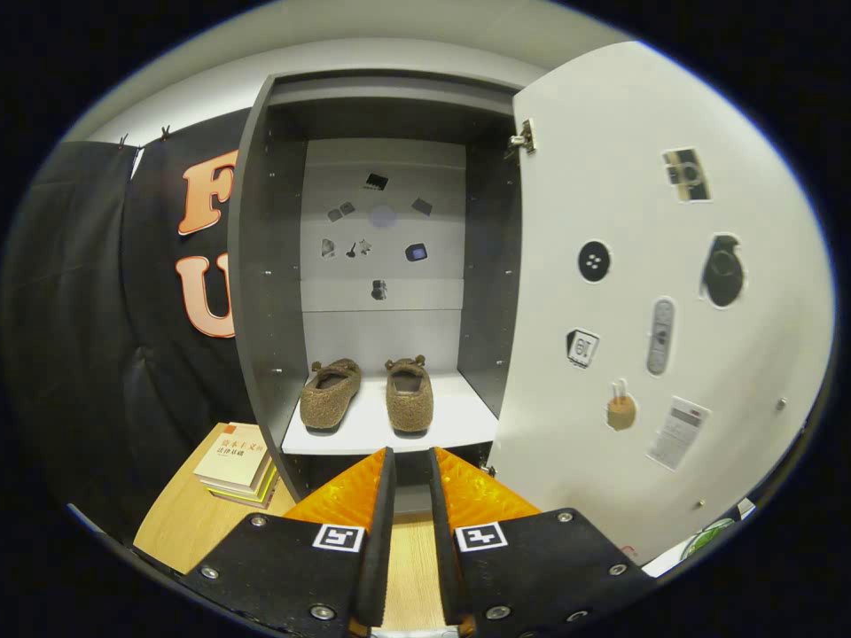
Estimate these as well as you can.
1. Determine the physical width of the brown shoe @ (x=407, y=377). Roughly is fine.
Best guess: 63 mm.
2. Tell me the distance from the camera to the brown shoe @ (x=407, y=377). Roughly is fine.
Around 469 mm.
